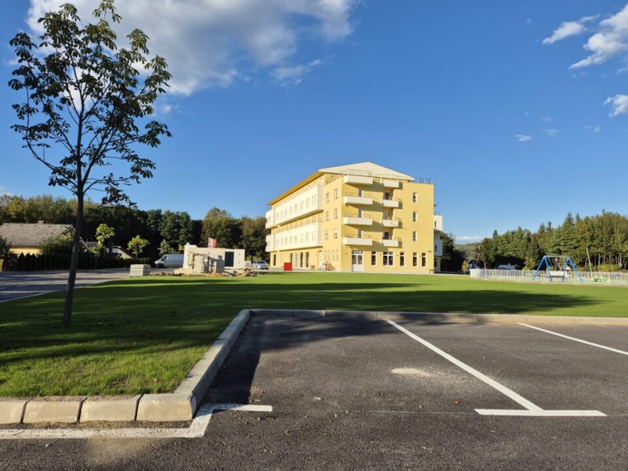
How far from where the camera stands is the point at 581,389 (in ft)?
15.8

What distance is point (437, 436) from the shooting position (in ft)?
11.3

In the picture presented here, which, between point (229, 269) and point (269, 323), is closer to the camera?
point (269, 323)

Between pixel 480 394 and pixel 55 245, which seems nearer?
pixel 480 394

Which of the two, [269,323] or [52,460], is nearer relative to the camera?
[52,460]

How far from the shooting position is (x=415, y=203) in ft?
206

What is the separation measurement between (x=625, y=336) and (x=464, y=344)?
12.8 ft

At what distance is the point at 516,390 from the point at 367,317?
5.24m

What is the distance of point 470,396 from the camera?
4.48 meters

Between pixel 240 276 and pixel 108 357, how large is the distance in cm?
2717

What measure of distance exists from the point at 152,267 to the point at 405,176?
39744 mm

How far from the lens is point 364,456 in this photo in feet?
10.1

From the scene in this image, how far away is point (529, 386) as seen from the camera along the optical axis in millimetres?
4895

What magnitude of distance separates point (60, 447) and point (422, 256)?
201ft

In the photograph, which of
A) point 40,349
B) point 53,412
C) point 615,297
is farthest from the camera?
point 615,297

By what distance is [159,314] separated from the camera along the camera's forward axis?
891 centimetres

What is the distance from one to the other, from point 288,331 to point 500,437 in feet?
16.4

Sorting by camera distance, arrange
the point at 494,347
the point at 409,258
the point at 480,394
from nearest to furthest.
the point at 480,394
the point at 494,347
the point at 409,258

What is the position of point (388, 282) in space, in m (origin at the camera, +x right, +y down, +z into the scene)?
(4.89, 3.09, 27.17)

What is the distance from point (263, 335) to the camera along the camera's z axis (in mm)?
7633

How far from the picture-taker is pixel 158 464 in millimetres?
2895

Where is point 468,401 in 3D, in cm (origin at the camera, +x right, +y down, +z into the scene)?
(159, 171, 429)

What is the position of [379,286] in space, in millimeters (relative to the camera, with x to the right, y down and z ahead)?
(3588, 2767, 22734)
